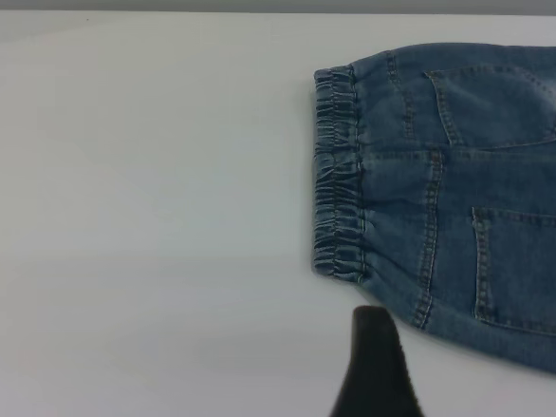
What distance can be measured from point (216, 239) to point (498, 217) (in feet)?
0.82

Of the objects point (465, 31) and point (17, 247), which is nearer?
point (17, 247)

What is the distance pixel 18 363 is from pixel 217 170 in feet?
0.77

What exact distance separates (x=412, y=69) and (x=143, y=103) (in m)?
0.29

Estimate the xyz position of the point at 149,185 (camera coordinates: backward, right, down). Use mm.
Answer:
(-545, -120, -21)

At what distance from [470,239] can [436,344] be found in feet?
0.34

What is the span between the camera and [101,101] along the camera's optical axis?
612mm

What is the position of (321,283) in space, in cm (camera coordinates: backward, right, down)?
(-48.5, 3.6, 6.3)

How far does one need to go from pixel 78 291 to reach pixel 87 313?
0.02m

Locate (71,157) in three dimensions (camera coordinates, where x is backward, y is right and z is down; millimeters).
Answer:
(-566, -198, -49)

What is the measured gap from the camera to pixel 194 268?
0.49m

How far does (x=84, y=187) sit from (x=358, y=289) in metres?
0.27

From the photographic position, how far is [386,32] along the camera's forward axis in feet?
2.27

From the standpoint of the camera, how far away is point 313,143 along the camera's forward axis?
0.58 meters

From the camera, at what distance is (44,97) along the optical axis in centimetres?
61.4

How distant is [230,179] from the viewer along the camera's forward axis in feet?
1.80

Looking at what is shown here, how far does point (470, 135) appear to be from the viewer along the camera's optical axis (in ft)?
1.91

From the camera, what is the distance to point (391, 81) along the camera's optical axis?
61.4 centimetres

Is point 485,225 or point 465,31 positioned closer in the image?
point 485,225

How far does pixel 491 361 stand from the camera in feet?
1.47
